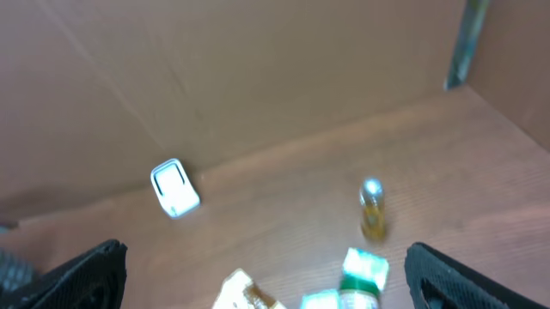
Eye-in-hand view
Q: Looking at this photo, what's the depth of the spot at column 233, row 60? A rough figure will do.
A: 0.62 m
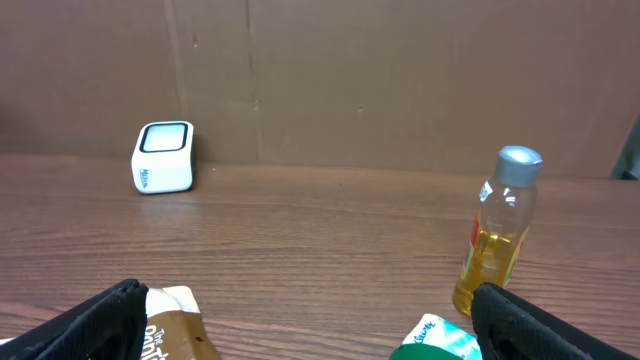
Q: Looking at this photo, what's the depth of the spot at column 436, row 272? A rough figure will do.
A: 0.36 m
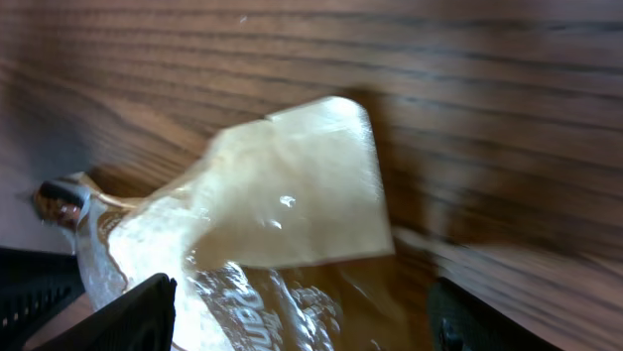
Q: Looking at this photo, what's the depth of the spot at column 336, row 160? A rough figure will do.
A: 0.11 m
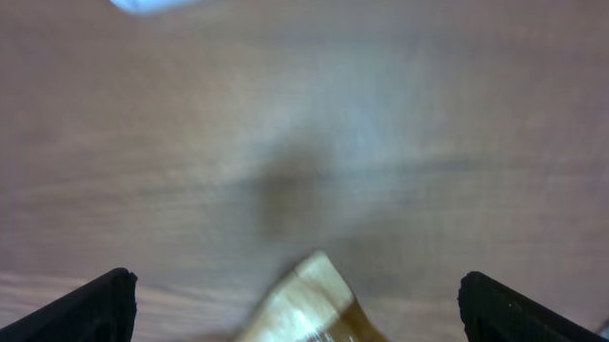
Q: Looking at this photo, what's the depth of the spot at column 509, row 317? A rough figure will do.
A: 0.07 m
